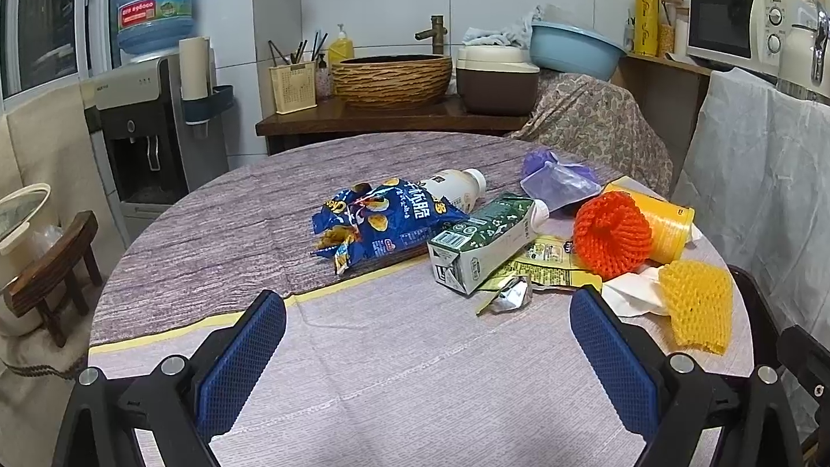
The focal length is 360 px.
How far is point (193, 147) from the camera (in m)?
0.84
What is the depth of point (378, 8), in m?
1.23
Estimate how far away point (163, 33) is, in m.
0.71
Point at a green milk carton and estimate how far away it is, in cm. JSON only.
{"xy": [485, 241], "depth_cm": 30.3}
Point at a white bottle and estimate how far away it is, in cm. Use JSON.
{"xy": [456, 186], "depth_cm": 38.1}
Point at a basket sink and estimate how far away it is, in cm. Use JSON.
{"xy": [393, 80], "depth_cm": 93.7}
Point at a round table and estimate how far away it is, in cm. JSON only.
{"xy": [404, 380], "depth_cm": 22.6}
